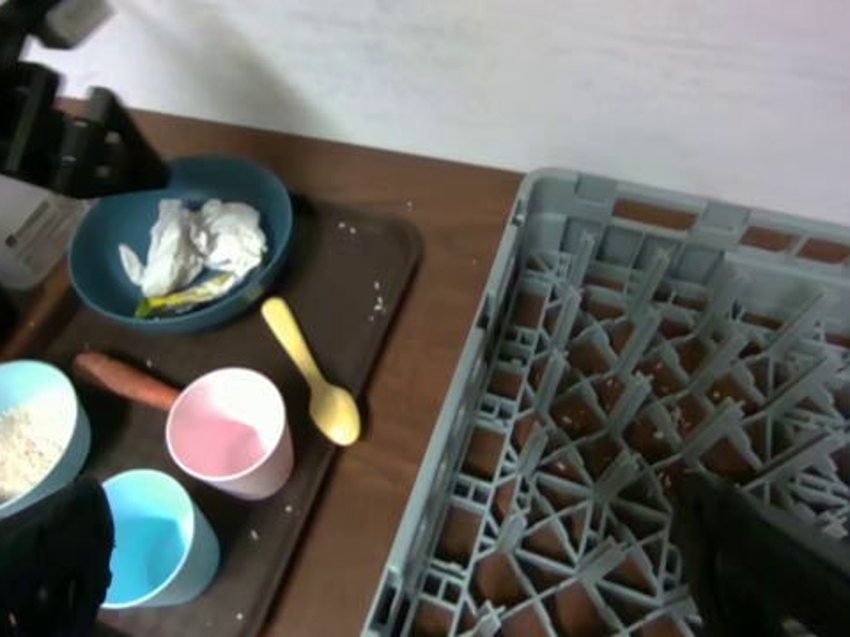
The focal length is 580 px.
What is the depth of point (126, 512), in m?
0.370
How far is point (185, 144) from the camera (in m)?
0.657
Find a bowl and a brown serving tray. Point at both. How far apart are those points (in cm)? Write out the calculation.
Bowl: at (208, 177), depth ~ 56.7 cm
Brown serving tray: at (355, 257), depth ~ 54.5 cm
Difference in the image plane ~ 16.7 cm
Depth difference = 56.7 - 54.5 = 2.2 cm
Distance = sqrt(difference in the image plane**2 + depth difference**2) = sqrt(16.7**2 + 2.2**2) = 16.8 cm
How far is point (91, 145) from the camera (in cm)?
32.8
